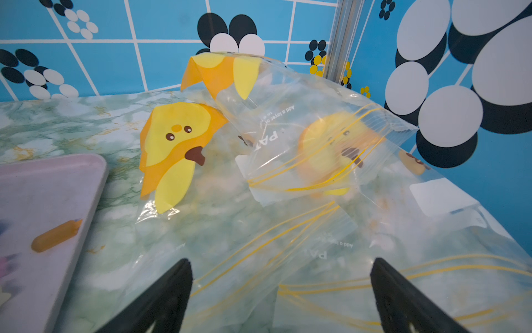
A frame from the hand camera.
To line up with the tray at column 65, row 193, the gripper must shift left.
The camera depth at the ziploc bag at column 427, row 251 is 7.3 inches.
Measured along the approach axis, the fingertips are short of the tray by 3.6 inches.
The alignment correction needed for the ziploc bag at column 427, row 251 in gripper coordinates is 5.9 inches to the right and 2.7 inches down.
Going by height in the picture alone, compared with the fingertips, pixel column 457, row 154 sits higher.
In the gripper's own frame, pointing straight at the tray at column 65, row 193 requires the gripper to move down.
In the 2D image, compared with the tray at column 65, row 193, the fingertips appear lower.
